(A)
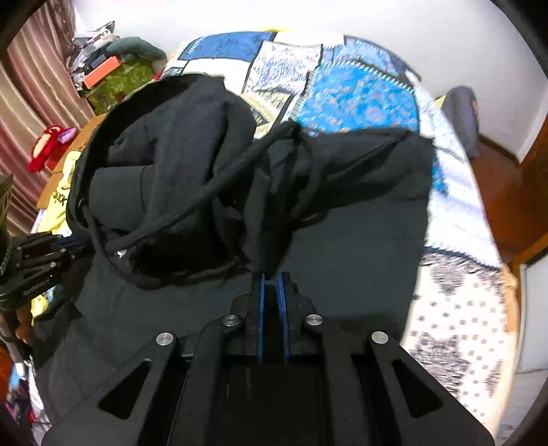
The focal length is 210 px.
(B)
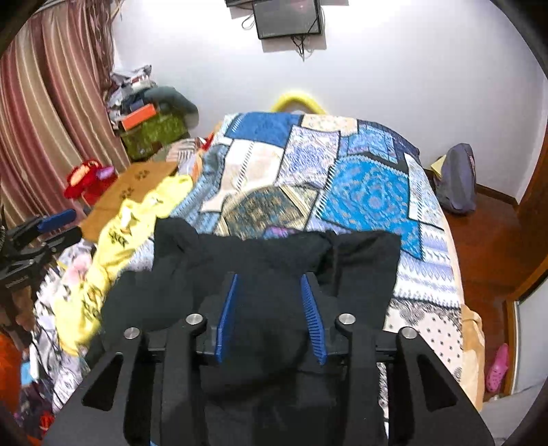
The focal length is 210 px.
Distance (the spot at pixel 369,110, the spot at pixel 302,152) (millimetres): 911
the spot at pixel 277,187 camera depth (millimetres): 482
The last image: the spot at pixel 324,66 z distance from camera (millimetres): 993
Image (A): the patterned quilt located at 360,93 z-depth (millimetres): 296
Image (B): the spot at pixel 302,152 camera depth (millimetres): 620
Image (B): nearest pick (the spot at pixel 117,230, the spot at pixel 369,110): spot at pixel 117,230
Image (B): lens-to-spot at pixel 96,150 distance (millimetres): 1264
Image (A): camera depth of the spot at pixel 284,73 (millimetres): 385
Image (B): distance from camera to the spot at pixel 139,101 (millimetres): 1122
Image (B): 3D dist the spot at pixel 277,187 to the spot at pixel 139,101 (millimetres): 1406
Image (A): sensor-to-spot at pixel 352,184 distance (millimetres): 164
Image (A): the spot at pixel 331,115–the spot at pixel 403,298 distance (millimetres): 242
